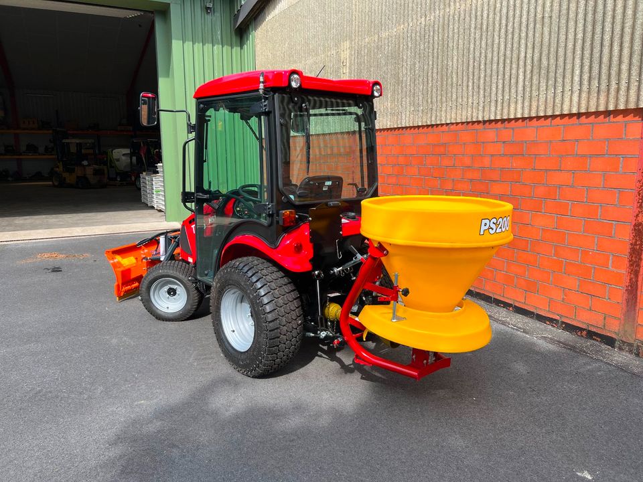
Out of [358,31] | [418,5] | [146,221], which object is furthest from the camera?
[146,221]

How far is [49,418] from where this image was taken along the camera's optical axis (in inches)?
130

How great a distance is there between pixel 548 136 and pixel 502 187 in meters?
0.72

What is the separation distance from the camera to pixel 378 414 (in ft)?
10.9

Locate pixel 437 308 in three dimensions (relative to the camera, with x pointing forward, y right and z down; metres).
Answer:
(3.09, 0.73, 0.43)

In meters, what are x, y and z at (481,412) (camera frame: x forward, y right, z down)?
(3.38, 1.11, 1.18)

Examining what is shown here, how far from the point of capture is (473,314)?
3.18 meters

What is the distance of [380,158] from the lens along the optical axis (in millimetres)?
7059

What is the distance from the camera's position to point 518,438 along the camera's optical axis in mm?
3078

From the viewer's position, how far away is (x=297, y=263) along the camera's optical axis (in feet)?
11.8

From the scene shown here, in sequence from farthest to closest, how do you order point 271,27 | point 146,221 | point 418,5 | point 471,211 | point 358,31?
point 146,221
point 271,27
point 358,31
point 418,5
point 471,211

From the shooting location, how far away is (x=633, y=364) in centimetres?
404

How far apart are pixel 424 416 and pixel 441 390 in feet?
1.34

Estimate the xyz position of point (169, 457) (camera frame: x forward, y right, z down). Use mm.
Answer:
(2891, -897, 1281)

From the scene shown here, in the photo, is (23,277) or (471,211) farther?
(23,277)

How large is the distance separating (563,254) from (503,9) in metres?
2.55

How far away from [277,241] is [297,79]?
1.17m

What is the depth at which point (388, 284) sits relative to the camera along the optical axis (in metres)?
4.11

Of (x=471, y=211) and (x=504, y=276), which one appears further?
(x=504, y=276)

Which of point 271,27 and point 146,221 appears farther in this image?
point 146,221

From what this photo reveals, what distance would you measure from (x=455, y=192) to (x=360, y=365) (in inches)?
106

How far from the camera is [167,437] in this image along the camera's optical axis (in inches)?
122

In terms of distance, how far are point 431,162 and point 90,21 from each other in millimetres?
16189
